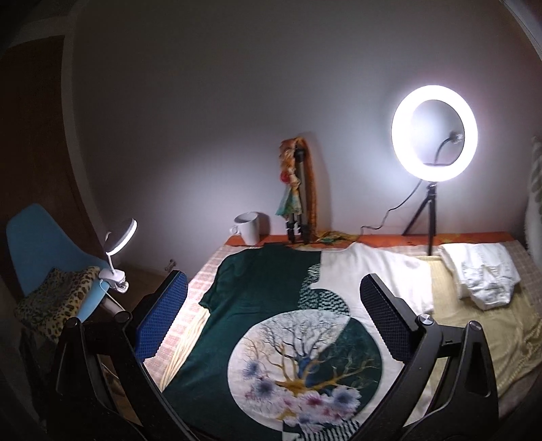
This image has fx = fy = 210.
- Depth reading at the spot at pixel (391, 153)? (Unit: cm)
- ~51 cm
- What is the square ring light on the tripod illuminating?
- The light on the tripod is circular rather than square, and it illuminates the tabletop and the wall.
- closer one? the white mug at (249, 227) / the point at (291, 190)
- the point at (291, 190)
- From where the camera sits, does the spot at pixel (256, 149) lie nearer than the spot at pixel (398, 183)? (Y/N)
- N
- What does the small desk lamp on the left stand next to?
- A blue chair
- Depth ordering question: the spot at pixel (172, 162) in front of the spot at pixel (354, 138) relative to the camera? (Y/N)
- N
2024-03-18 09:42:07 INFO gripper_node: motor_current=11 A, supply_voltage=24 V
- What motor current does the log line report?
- 11 A
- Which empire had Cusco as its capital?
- The Inca Empire
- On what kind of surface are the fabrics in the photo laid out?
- A cloth-covered table
